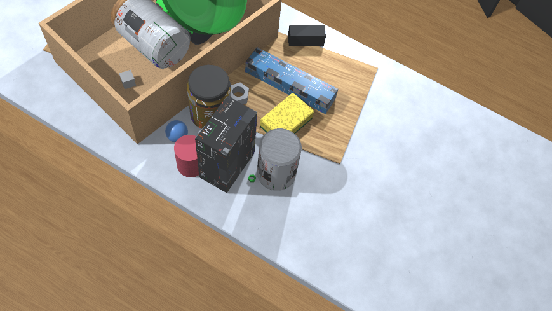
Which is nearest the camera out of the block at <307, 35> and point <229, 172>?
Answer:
Point <229, 172>
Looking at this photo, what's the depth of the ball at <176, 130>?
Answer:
Around 112.3 centimetres
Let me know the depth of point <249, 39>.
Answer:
Around 120.0 centimetres
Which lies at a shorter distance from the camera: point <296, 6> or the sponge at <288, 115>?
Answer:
The sponge at <288, 115>
